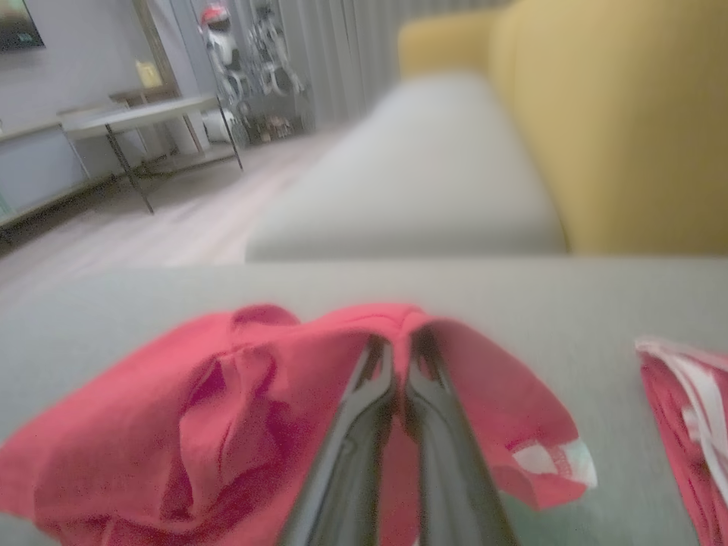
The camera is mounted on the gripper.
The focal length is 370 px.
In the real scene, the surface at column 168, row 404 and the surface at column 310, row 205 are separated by 582 millimeters, point to point.
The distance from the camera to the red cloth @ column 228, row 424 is 145 millimeters.
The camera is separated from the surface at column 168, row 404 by 155 millimeters.
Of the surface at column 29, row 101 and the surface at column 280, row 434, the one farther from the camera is the surface at column 29, row 101.
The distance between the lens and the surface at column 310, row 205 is 710 millimeters.
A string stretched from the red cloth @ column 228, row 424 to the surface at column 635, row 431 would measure 221 millimeters.
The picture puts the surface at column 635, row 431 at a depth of 198 millimeters.
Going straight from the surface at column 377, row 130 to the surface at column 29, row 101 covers 2364 millimeters.
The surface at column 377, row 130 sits 1160 millimeters from the camera.
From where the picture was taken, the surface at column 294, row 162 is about 2582 millimeters away.
